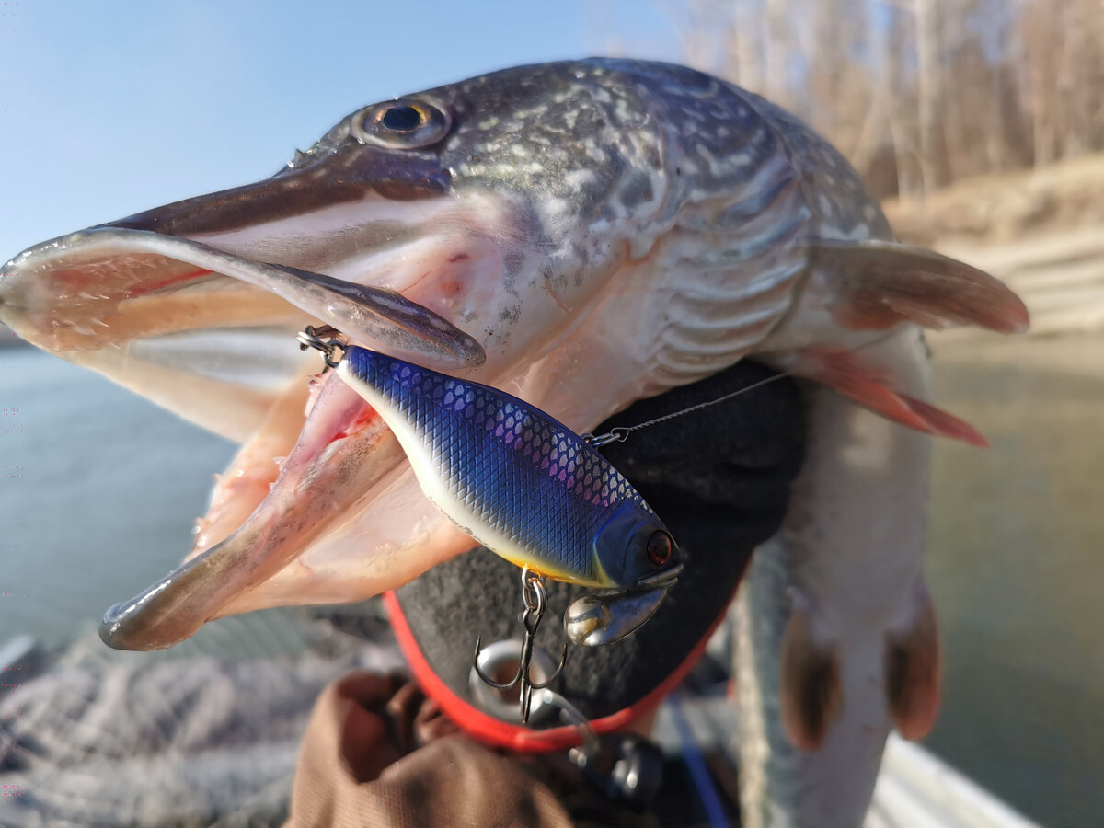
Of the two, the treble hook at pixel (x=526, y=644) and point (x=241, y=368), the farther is point (x=241, y=368).
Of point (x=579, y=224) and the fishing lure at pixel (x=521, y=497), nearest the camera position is the fishing lure at pixel (x=521, y=497).
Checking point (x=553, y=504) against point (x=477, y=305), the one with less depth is point (x=553, y=504).
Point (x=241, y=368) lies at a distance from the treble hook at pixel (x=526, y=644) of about 9.8 cm.
